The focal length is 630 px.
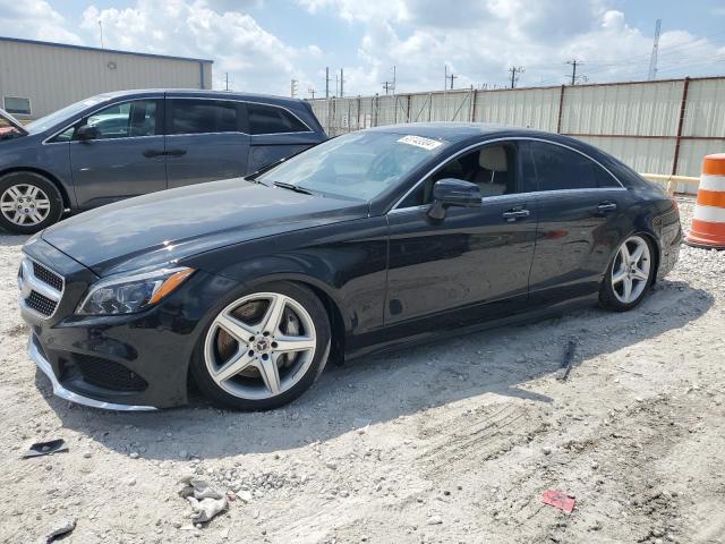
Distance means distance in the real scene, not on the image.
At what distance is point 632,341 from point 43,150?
252 inches

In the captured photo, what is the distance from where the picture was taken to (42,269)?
327cm

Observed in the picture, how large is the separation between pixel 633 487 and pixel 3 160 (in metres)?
7.01

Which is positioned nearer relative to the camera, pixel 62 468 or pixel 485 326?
pixel 62 468

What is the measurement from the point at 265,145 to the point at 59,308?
17.8 ft

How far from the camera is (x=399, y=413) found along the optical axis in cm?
340

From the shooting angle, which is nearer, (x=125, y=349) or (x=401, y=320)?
(x=125, y=349)

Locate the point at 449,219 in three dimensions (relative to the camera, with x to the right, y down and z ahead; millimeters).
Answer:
(532, -323, 3893)

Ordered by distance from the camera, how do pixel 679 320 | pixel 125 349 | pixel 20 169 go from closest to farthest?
pixel 125 349 → pixel 679 320 → pixel 20 169

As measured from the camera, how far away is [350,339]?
356 cm

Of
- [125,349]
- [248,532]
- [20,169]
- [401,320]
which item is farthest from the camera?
[20,169]

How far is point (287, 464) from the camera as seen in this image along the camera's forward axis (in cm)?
288

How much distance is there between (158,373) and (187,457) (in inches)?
16.3

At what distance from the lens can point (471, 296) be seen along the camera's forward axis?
405 centimetres

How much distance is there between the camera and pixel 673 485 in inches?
112

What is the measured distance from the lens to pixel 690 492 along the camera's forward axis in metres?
2.79

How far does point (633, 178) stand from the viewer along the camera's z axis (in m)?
5.23

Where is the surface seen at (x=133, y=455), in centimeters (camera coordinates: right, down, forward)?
(-104, 83, 288)

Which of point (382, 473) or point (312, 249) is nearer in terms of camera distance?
point (382, 473)

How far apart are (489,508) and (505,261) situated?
1936 millimetres

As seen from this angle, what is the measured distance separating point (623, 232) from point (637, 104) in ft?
50.0

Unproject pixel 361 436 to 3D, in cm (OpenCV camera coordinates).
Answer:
(0, 82, 314)

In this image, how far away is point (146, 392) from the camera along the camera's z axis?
3.00m
